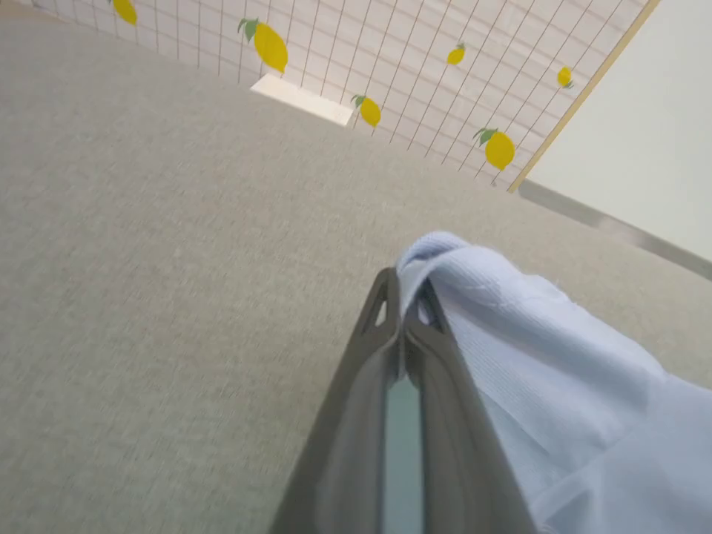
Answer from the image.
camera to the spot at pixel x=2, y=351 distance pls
The distance between the lens and the spot at pixel x=2, y=351 is 17.5 centimetres.

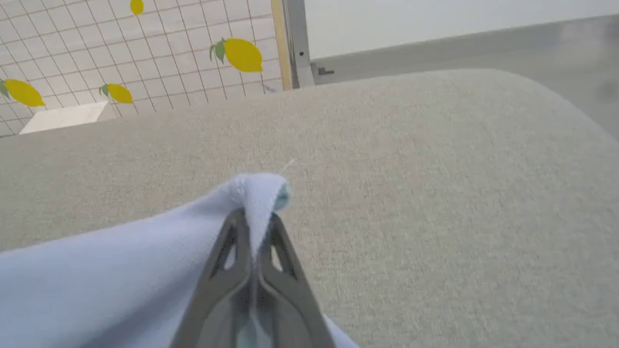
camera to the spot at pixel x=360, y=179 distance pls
The distance between the lens and the spot at pixel x=360, y=179 is 31.1 centimetres.

